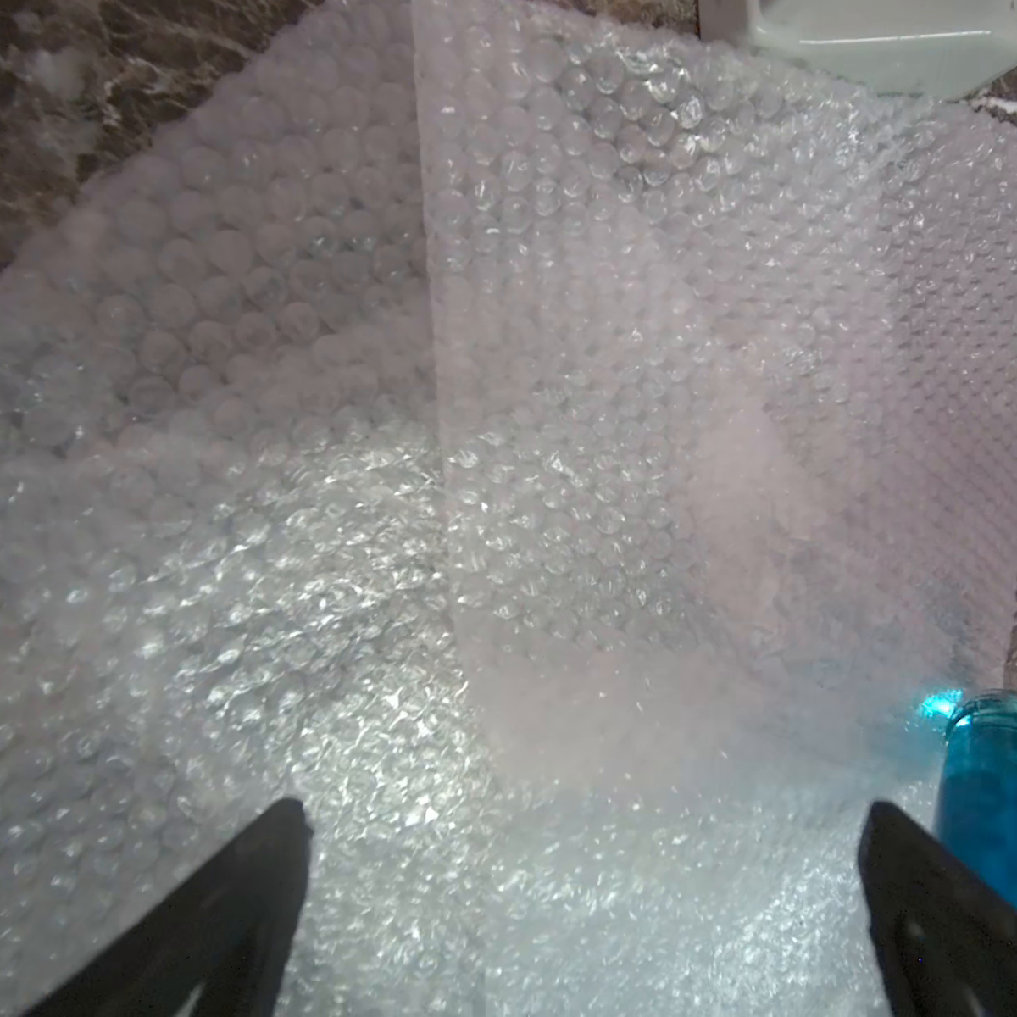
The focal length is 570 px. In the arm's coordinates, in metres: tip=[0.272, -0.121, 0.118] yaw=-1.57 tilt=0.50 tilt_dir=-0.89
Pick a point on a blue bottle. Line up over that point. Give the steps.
Blue bottle: at (1015, 820)
Where the gripper would land: (459, 618)
Offset right in the picture ≈ 0.207 m
Offset up in the picture ≈ -0.088 m
Picture right, in the arm's axes = (cos(yaw), sin(yaw)) = (cos(-1.57), sin(-1.57)) = (0.001, -1.000)
Picture up, in the arm's axes = (-sin(yaw), cos(yaw)) = (1.000, 0.001)
Move = offset right * picture right + offset up * picture up = 0.207 * (0.001, -1.000) + (-0.088) * (1.000, 0.001) = (-0.088, -0.207) m
Target = tip + move = (0.272, -0.121) + (-0.088, -0.207) = (0.184, -0.328) m
Distance to move = sqrt((-0.088)^2 + (-0.207)^2) = 0.225 m
Lined up before moving (within 0.02 m)? 0.225 >= 0.02, so no
